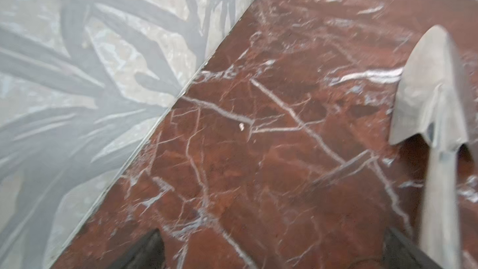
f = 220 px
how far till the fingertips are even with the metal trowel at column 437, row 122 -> 0.084 m
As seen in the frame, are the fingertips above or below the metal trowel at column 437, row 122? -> below
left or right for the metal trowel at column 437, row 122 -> right
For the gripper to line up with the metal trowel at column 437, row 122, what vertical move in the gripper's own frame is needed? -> up: 0.007 m
